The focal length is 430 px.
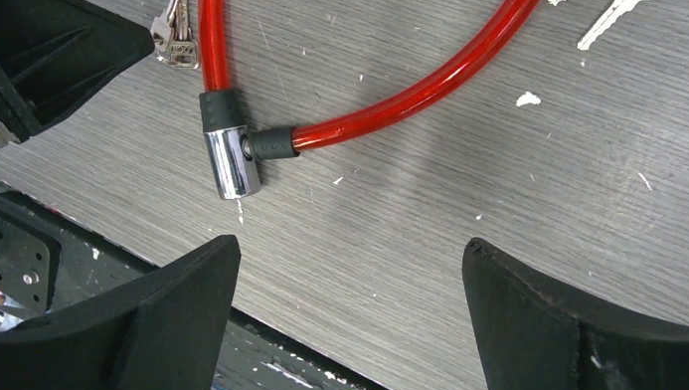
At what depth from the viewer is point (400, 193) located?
233mm

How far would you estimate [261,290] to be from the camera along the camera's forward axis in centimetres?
28.2

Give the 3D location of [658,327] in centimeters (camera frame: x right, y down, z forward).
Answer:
(5.3, 2.2, 7.0)

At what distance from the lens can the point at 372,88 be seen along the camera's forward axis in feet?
0.732

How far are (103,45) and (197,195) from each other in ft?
0.348

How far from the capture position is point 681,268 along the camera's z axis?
196 mm

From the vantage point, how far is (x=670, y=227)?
19.3cm

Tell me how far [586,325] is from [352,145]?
0.175 m

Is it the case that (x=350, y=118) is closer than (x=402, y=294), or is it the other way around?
(x=350, y=118)

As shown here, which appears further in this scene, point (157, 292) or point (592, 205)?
point (592, 205)

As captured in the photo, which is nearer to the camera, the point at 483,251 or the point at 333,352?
the point at 483,251

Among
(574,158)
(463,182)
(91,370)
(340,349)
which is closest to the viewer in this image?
(91,370)

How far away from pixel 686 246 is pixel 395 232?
0.138 meters

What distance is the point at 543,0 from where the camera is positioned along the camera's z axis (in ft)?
0.613

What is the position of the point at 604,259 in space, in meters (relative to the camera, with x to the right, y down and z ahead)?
(0.128, 0.032, 0.206)

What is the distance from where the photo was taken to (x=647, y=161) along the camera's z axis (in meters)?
0.190

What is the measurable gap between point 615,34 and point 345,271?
18.1 centimetres

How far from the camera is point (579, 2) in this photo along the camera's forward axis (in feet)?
0.599

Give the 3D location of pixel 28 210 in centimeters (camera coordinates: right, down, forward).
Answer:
(-24.5, 1.2, 33.7)

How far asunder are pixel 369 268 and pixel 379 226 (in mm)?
27

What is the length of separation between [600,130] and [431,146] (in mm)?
77

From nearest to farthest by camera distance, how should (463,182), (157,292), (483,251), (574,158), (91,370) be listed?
1. (91,370)
2. (157,292)
3. (483,251)
4. (574,158)
5. (463,182)

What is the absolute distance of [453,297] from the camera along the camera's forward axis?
23.9 cm
